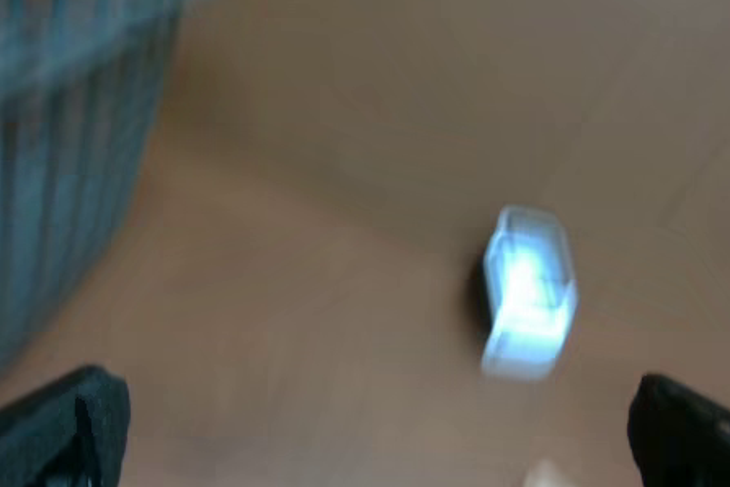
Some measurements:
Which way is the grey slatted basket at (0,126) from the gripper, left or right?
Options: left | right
left
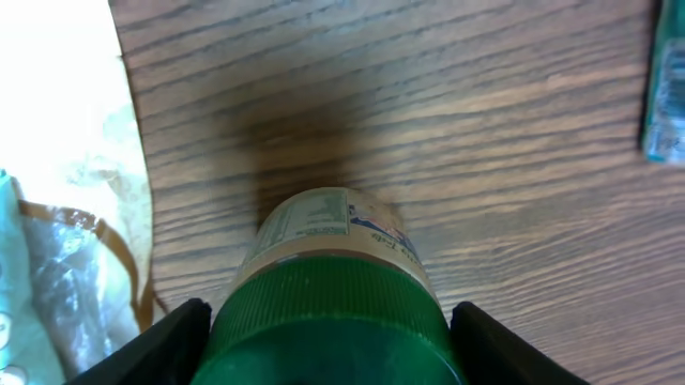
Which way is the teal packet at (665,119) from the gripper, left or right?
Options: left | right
right
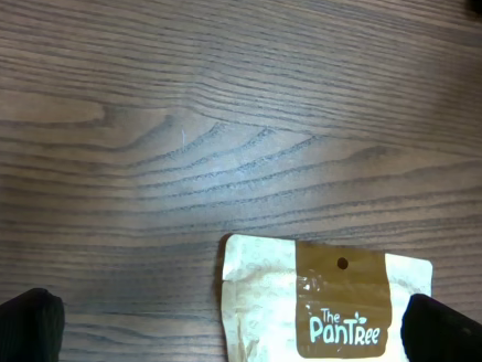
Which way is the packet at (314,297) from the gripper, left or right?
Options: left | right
right
